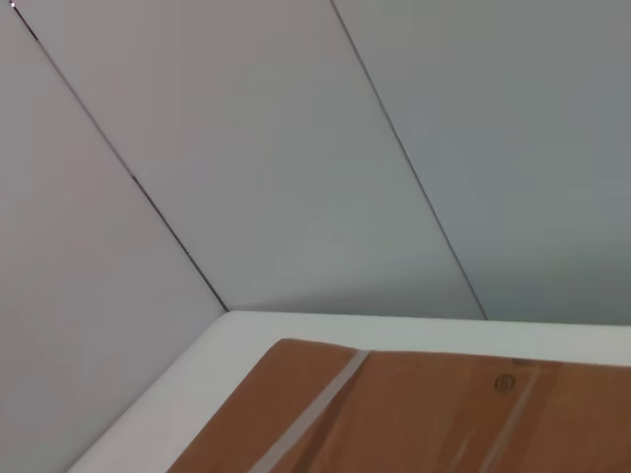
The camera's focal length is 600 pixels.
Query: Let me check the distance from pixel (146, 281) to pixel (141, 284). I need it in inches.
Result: about 0.3 in
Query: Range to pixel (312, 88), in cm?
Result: about 57.2 cm
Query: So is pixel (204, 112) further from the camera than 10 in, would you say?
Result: yes
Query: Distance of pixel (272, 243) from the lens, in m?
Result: about 0.751 m
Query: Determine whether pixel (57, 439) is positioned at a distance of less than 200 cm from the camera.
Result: yes
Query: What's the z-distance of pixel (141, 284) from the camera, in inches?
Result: about 31.8 in
